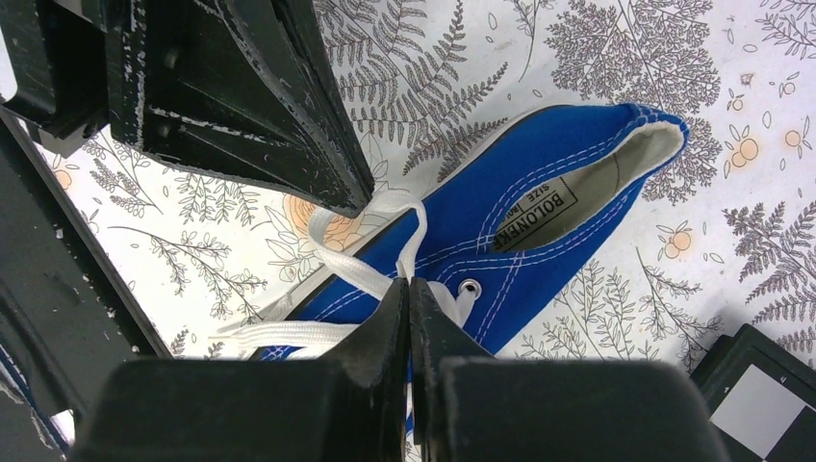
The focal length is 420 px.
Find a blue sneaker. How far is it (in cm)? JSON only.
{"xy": [522, 214], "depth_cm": 20.1}
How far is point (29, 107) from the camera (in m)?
0.11
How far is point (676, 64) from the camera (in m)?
0.22
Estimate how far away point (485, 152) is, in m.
0.19
